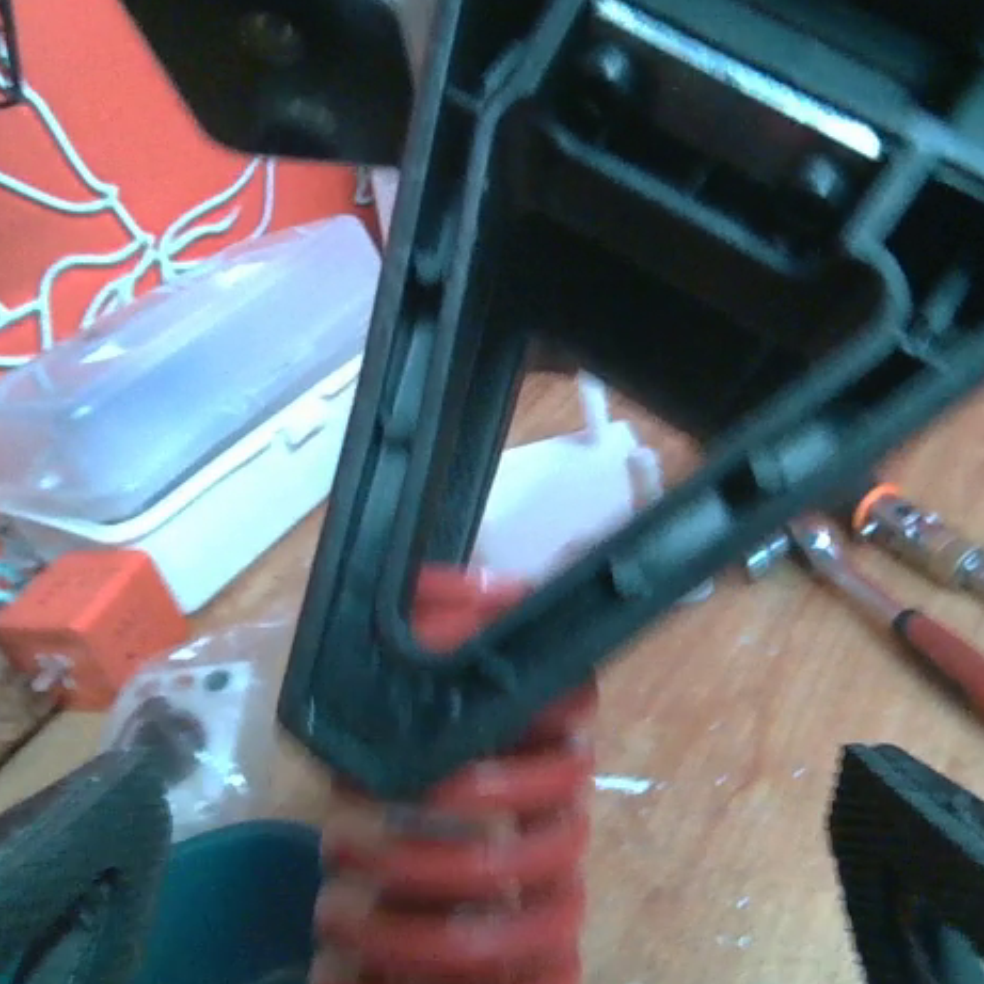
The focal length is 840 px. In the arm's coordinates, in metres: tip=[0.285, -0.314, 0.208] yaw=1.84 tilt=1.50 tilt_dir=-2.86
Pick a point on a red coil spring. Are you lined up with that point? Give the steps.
Red coil spring: at (455, 893)
Where the gripper would land, going straight down: (496, 785)
Offset right in the image ≈ -0.002 m
Offset up in the image ≈ -0.018 m
Image right, in the arm's axes = (cos(yaw), sin(yaw)) = (cos(1.84), sin(1.84)) = (-0.266, 0.964)
Image up, in the arm's axes = (-sin(yaw), cos(yaw)) = (-0.964, -0.266)
Move = offset right * image right + offset up * image up = -0.002 * (-0.266, 0.964) + (-0.018) * (-0.964, -0.266) = (0.018, 0.003) m
Goal = tip + move = (0.285, -0.314) + (0.018, 0.003) = (0.303, -0.311) m
Length of the move = sqrt(0.018^2 + 0.003^2) = 0.018 m
Lined up (within 0.02 m)? 0.018 < 0.02, so yes
